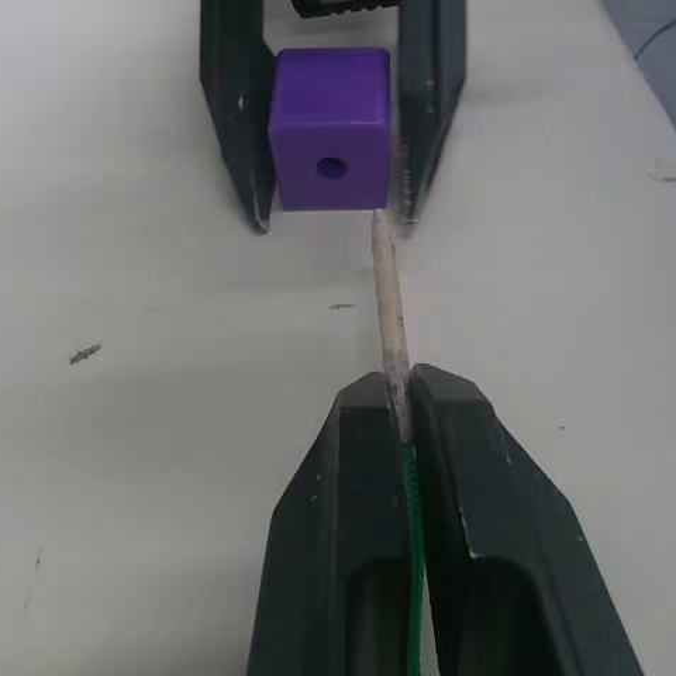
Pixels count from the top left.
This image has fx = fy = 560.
the purple block at pixel (x=330, y=148) distance from lens = 5.0 in.
the purple block at pixel (x=330, y=148) est. width = 1.1 in.
the purple block at pixel (x=330, y=148) real-world length = 1.5 in.
